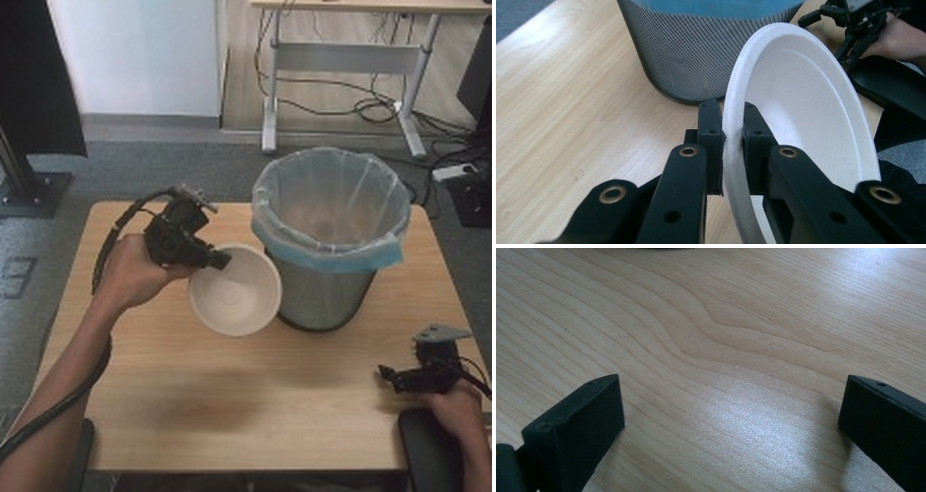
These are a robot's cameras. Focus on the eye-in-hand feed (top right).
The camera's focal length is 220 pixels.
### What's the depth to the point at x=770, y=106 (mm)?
189 mm.

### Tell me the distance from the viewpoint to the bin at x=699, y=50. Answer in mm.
213 mm.

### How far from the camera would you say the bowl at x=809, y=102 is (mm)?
201 mm.

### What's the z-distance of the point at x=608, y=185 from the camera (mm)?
64 mm.

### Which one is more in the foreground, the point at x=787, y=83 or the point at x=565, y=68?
The point at x=787, y=83.

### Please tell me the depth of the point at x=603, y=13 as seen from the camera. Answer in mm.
391 mm.

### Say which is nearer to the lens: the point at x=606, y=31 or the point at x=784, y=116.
The point at x=784, y=116.

